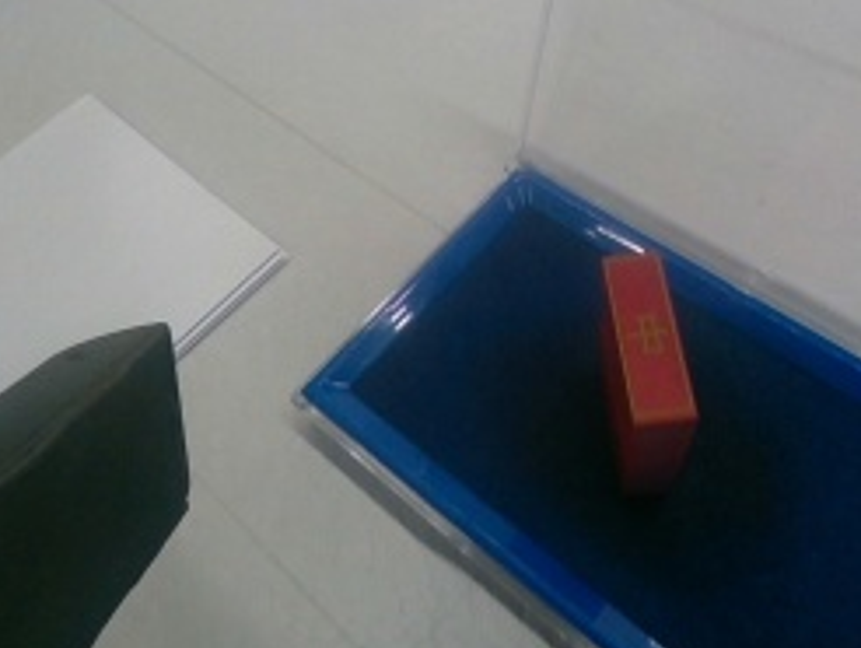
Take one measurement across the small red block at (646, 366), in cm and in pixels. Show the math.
Real size ≈ 4.5 cm
Endpoints: (628, 252), (665, 484)
Size in pixels = √((665 - 628)² + (484 - 252)²) = 235 px
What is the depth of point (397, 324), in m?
0.18
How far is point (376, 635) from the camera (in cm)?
16.2
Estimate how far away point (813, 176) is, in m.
0.21
